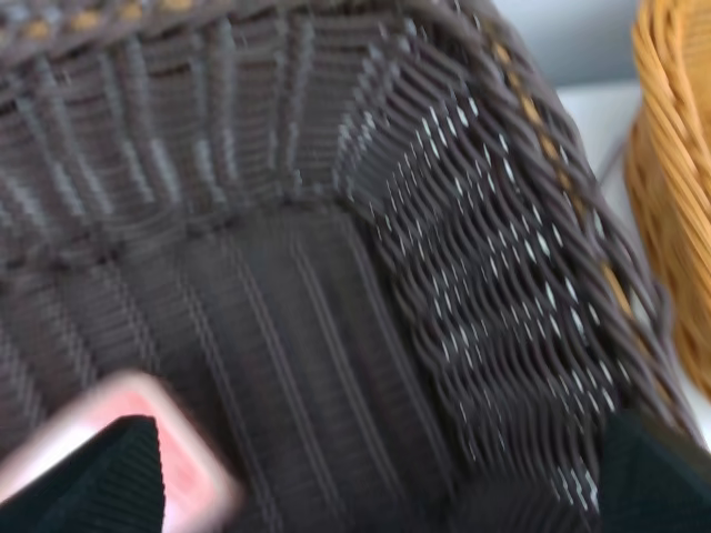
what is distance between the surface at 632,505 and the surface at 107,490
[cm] I get 8.0 cm.
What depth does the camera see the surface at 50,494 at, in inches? Around 3.6 in.
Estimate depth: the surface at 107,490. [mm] About 99 mm.
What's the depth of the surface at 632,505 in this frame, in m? The surface at 632,505 sits about 0.108 m away.
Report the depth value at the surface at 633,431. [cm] 10.8 cm or so.
